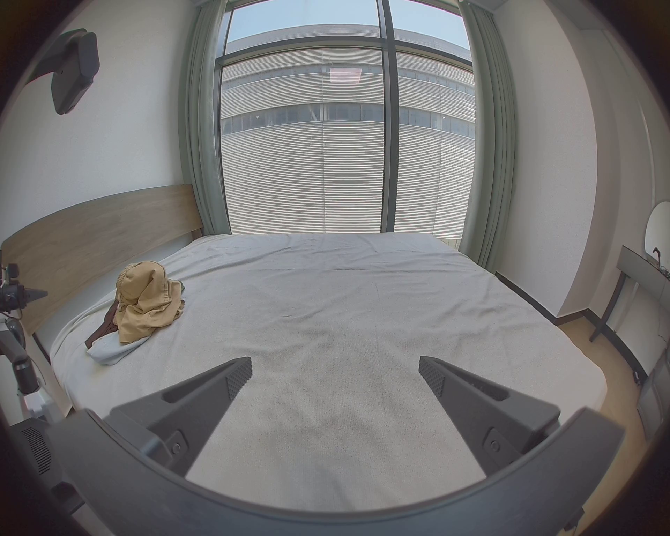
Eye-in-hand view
Which one is farther, camera-wise: pixel (301, 136) or pixel (262, 304)?
Pixel (301, 136)

What is the distance between pixel (313, 289) and pixel (323, 265), measured point to point?
20.3 cm

Distance between pixel (444, 194) and pixel (419, 327) please
134.6 cm

Depth of pixel (313, 289) from the viewer?
63.1 cm

Figure out whether pixel (444, 194) or pixel (419, 327) is nearer the camera.
Pixel (419, 327)

Quick one: depth of pixel (323, 265)?
81.3 cm

So how far away from us is pixel (331, 419) in this picture?
24.8 cm

Say how far pixel (262, 304) is from pixel (331, 419).
40.5 cm

